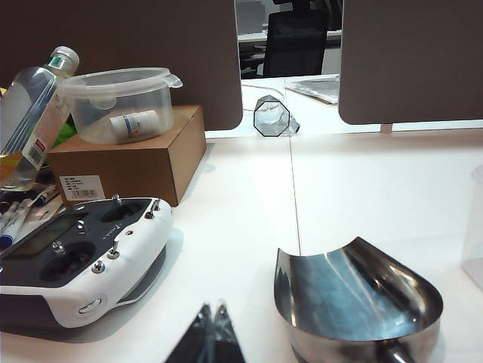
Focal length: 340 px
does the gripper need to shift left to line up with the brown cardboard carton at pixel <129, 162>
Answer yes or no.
Yes.
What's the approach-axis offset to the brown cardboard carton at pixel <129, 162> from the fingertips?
35.7 centimetres.
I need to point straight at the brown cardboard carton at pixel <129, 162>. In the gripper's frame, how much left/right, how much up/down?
15.6 centimetres to the left / 12.5 centimetres down.
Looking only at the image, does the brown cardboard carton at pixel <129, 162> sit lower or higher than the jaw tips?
Higher.
